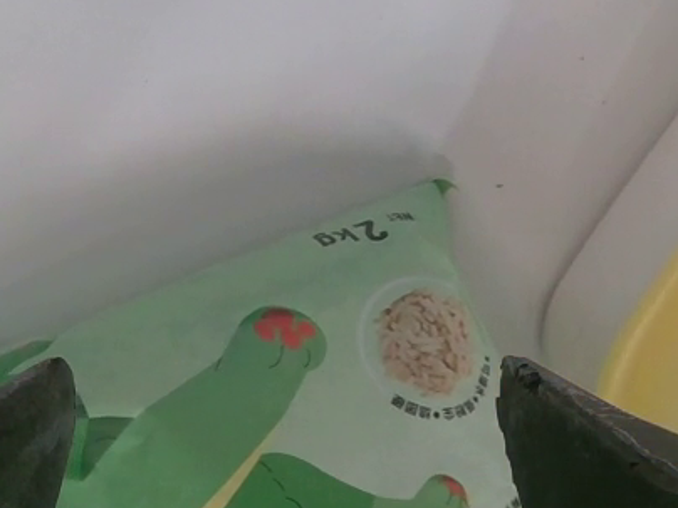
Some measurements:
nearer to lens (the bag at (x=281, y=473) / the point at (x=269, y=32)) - The bag at (x=281, y=473).
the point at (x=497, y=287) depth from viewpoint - 36.1 centimetres.
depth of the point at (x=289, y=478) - 20.3 centimetres.
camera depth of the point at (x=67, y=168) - 26.3 centimetres.
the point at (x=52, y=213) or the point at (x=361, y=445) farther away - The point at (x=52, y=213).
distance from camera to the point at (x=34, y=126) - 25.5 centimetres.
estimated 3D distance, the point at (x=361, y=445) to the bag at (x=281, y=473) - 2.5 centimetres.
